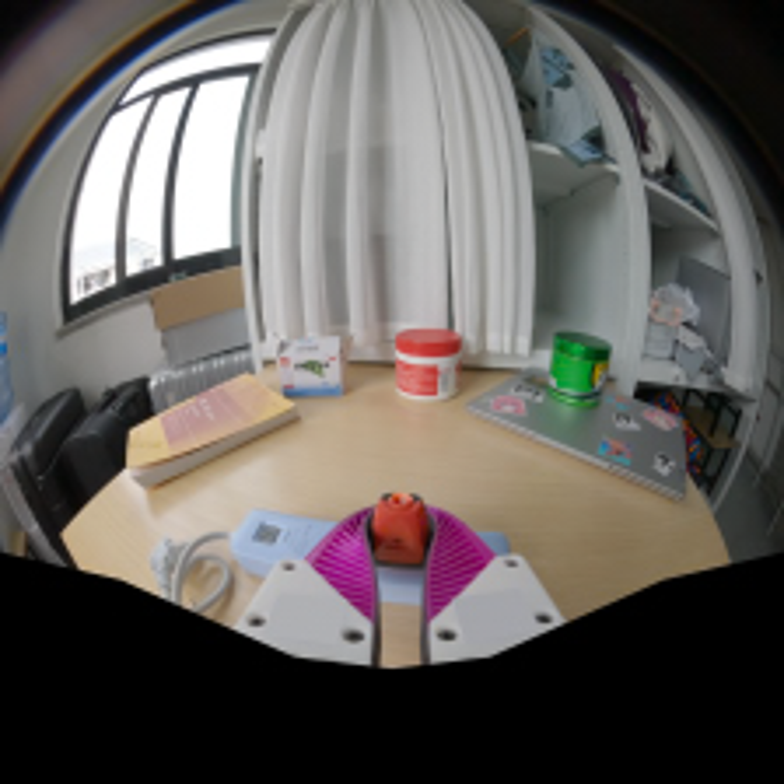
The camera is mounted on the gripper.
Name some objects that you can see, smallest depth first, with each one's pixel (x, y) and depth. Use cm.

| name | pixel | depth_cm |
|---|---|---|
| gray laptop | [638, 442] | 27.6 |
| green jar | [579, 362] | 35.3 |
| yellow book | [239, 411] | 38.2 |
| red-lidded white jar | [428, 362] | 41.2 |
| cardboard box | [316, 365] | 45.4 |
| cardboard box | [201, 295] | 68.9 |

